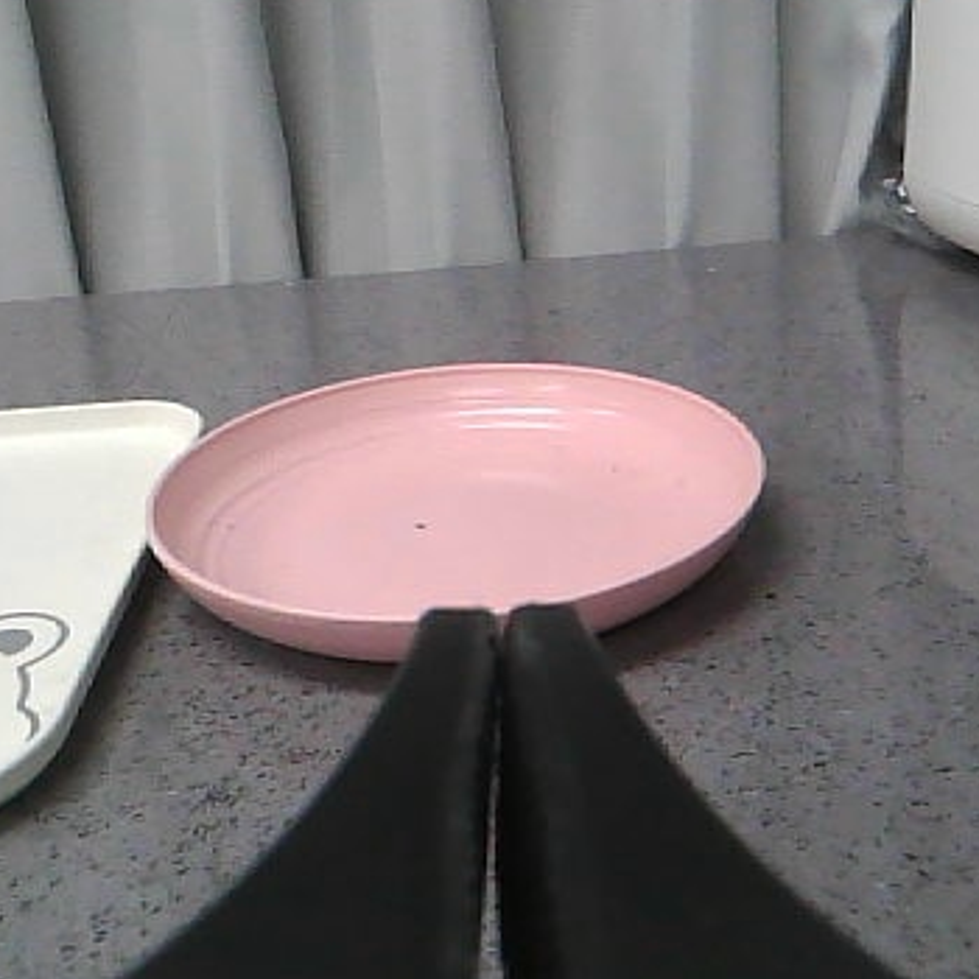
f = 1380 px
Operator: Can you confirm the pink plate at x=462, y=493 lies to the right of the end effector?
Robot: no
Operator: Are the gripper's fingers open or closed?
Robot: The gripper's fingers are closed, or very nearly so.
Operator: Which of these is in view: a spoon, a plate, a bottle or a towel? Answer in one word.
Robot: Plate
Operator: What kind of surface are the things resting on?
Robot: A speckled grey countertop
